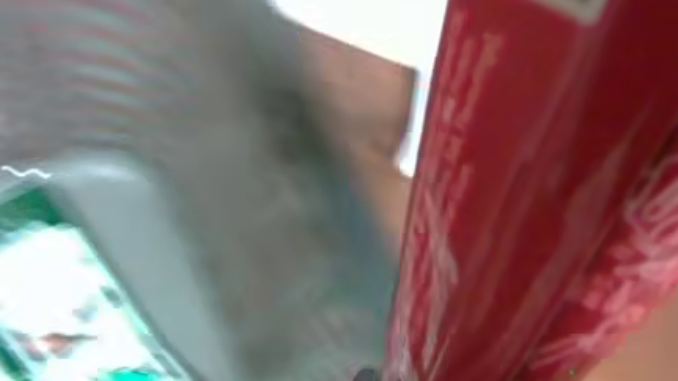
* **camera-to-point (239,249) distance:** 18 inches
* **range point (247,372) to point (114,40):** 13 inches
* **camera proximity point (247,372) vs the red box at pixel (587,200):** the red box at pixel (587,200)
* **depth of point (114,40):** 20 inches
* **est. distance the red box at pixel (587,200) to point (51,98):** 19 inches
* **point (101,214) depth from viewpoint:** 17 inches
